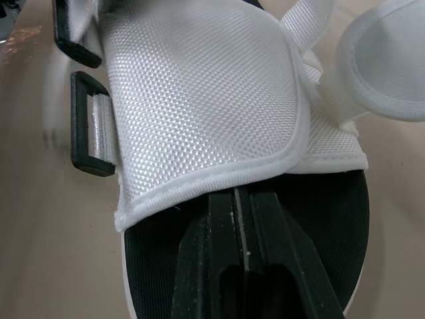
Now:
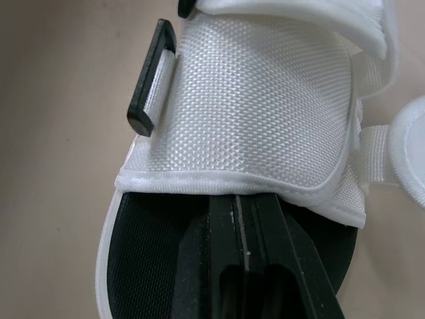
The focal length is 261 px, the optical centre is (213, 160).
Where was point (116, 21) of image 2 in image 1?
hidden
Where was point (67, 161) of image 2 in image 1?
[105, 204]
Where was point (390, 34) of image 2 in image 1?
out of view
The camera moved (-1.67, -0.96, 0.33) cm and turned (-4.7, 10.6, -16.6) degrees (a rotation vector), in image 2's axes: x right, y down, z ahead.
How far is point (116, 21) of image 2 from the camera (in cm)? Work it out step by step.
Match in image 1: hidden, so can't triangulate
Depth by eye ~ 18.2 cm
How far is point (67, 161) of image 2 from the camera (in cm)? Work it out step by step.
Match in image 1: (105, 204)
Lens distortion: small
Without the rotation = (105, 204) rotated by (4.7, -10.6, 16.6) degrees = (38, 143)
Parallax in x = 38 - 67 = -29 px
Pixels from centre = 38 - 213 = -175 px
Depth = (focal length * move right - pixels from centre * move ahead) / parallax = (261 * (-1.67) - (-175) * 0.33) / (-29) = (-435.87 - (-57.75)) / (-29) = -378.12 / (-29) = 13.0 cm
